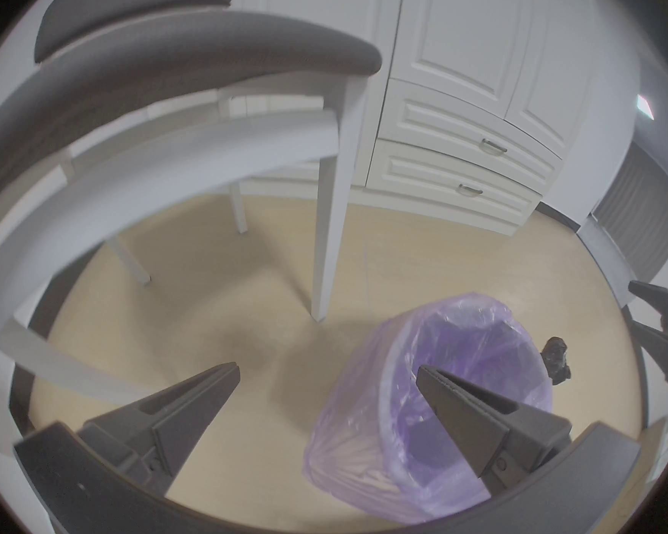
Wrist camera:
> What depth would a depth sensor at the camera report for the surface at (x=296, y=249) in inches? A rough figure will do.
About 22 inches
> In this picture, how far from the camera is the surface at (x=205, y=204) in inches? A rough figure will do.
About 26 inches
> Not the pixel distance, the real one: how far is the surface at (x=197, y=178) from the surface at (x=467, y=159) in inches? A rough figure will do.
About 30 inches
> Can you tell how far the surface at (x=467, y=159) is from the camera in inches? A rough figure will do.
About 21 inches
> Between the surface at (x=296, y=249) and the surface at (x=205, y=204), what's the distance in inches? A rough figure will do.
About 18 inches
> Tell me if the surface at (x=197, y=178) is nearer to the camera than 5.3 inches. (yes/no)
Yes
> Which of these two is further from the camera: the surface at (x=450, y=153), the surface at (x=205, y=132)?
The surface at (x=450, y=153)
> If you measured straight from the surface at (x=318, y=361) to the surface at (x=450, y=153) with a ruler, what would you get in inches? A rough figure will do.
About 28 inches
